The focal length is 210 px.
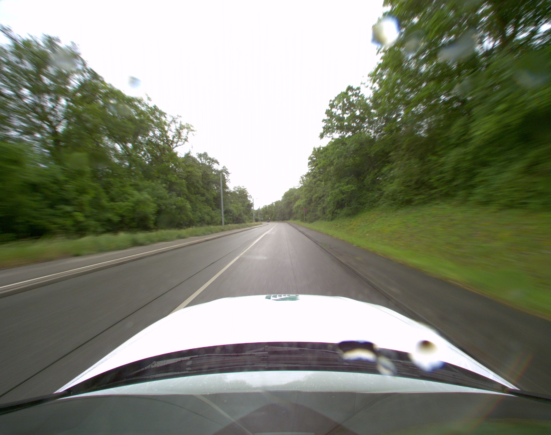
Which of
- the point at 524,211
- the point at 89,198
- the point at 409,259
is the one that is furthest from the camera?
the point at 89,198

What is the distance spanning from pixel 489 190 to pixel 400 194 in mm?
7336

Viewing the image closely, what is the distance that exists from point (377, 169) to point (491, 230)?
1552 cm

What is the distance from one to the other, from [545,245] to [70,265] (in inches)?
536

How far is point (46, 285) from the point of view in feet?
16.2

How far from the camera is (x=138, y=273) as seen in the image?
19.6ft

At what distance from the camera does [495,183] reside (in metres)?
8.25

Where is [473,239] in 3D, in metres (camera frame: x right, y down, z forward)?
(6.42, 0.76, 6.82)

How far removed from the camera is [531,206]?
6.45 meters

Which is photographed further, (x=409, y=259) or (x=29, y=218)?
(x=29, y=218)

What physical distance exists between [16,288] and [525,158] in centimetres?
1484

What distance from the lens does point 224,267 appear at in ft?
21.2

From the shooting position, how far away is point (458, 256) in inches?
250

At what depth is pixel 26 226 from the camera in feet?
34.3

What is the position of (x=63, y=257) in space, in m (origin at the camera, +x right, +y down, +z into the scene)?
(-8.53, 1.59, 8.13)

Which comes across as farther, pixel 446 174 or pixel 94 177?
pixel 94 177

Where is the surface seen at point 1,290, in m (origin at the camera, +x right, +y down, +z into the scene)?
(-5.81, 1.54, 4.31)

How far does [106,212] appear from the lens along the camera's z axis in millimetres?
15364

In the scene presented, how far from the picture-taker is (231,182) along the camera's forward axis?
69.3m

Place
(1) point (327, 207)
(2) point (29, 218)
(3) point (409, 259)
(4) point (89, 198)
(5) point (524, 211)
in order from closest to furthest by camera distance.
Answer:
(3) point (409, 259)
(5) point (524, 211)
(2) point (29, 218)
(4) point (89, 198)
(1) point (327, 207)

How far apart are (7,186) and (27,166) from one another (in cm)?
105

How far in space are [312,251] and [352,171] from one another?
20098 millimetres

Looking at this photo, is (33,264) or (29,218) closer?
(33,264)
